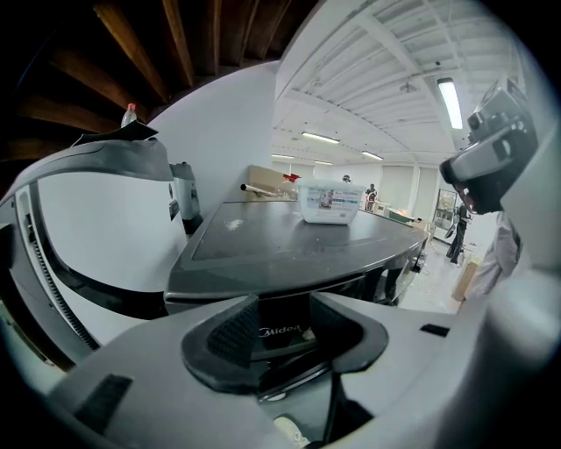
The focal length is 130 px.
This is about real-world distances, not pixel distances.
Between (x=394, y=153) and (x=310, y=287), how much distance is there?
5.659 meters

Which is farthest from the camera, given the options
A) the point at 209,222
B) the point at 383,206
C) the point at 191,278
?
the point at 383,206

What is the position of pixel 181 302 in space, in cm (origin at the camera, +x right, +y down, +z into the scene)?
(-8.9, 6.7, 9.1)

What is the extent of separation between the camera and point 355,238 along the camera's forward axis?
0.229m

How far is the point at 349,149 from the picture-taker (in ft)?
13.018

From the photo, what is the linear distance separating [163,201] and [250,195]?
1.978 feet

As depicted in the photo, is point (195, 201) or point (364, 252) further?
point (195, 201)

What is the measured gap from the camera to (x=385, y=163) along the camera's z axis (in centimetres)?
408.6

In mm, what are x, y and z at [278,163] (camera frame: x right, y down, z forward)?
(-162, -2283, 4452)

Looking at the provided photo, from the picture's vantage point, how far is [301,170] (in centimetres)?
458.0

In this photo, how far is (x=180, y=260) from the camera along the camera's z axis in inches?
5.26

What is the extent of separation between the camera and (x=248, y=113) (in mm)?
1139

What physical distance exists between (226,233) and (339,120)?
3.559 m

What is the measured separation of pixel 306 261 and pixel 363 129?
3979mm

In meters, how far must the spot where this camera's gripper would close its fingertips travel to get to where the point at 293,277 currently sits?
0.015

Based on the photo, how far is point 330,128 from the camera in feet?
9.342

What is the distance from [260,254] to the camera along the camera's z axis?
6.41 inches

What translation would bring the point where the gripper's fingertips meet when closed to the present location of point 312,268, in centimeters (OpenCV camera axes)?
(2.4, -0.8, 2.9)

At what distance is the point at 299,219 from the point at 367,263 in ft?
0.669

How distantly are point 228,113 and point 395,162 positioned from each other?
5.669 m

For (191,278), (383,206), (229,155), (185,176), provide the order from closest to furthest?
(191,278), (185,176), (229,155), (383,206)

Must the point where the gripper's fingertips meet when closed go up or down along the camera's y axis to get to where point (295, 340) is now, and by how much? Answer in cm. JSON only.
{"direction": "down", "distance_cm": 7.2}

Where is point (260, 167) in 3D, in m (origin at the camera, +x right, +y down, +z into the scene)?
(-0.246, -0.674, 1.390)

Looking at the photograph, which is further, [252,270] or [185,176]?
[185,176]

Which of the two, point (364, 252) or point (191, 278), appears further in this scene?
point (364, 252)

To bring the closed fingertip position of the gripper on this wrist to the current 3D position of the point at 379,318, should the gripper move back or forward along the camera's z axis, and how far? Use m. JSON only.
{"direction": "back", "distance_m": 0.056}

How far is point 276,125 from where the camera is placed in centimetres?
300.6
